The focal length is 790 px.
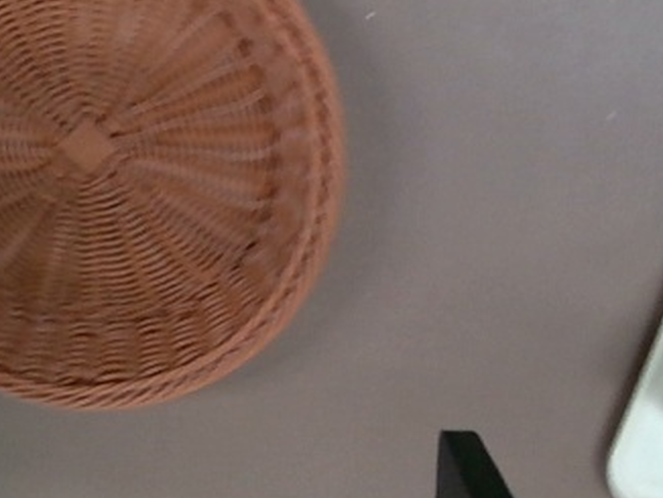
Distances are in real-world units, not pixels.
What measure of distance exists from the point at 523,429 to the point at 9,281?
0.336m

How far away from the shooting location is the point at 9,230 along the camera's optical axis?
466mm

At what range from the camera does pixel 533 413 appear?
51.5cm

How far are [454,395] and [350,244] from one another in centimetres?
11.9

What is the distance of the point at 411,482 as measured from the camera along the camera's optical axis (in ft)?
1.740

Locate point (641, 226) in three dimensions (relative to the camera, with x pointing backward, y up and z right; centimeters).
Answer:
(-47.8, 1.4, 18.1)

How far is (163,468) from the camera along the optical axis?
52.9 cm

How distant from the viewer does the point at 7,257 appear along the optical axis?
1.545 feet

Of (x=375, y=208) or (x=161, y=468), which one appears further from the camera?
(x=161, y=468)

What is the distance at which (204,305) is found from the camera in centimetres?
47.0

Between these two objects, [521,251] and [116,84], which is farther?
[521,251]

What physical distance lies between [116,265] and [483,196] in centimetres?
22.3

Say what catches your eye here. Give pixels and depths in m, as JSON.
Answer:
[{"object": "basket", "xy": [82, 139], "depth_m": 0.447}]

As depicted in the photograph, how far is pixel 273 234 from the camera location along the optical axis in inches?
17.66

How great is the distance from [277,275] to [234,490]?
0.180 meters

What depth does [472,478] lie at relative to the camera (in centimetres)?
13.0

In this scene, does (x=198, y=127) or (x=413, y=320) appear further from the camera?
(x=413, y=320)

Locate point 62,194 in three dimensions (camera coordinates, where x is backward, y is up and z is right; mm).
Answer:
(-458, 33, -161)
